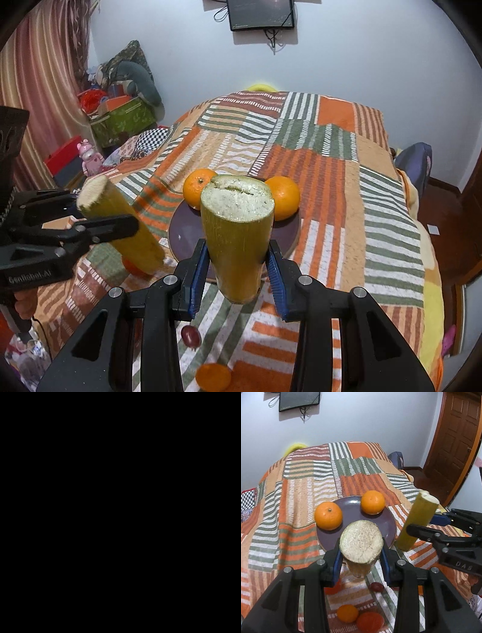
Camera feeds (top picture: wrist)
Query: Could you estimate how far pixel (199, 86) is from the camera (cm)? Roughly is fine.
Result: approximately 121 cm
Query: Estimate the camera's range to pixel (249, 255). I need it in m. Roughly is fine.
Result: approximately 0.09 m
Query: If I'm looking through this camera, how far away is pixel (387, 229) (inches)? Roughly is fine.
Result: approximately 9 in
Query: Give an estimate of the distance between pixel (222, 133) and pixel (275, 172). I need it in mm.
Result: approximately 184 mm
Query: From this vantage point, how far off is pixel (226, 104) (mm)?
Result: approximately 486 mm
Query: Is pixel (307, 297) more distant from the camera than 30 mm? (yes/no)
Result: yes
